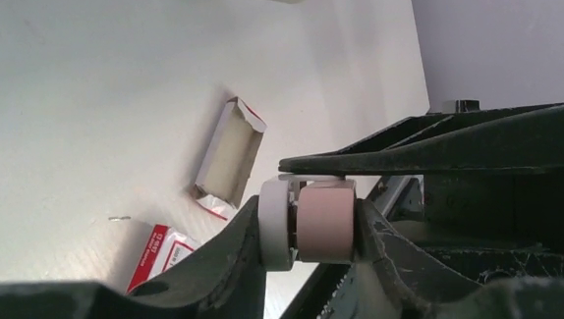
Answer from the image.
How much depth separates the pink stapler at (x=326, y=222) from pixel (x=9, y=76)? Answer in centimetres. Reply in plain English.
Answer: It's 7.3 cm farther away.
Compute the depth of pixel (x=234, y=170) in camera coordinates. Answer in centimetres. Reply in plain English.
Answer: 31.0 cm.
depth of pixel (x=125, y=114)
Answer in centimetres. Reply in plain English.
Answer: Maybe 24.4 cm.
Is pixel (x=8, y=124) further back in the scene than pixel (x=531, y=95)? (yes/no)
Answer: no
